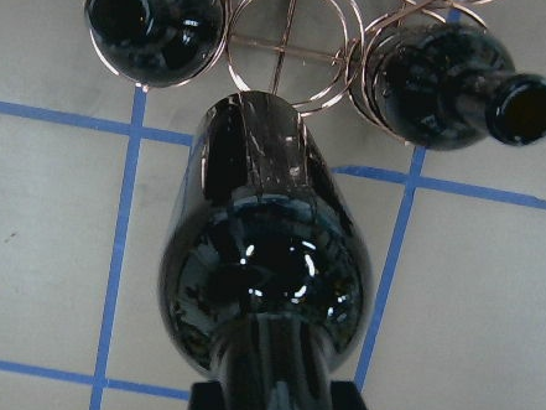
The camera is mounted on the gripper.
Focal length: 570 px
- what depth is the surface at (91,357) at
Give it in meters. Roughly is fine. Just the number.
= 0.52
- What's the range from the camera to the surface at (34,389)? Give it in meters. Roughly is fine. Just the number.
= 0.52
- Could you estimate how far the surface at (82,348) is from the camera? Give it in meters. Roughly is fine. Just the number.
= 0.51
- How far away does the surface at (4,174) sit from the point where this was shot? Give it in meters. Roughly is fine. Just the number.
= 0.47
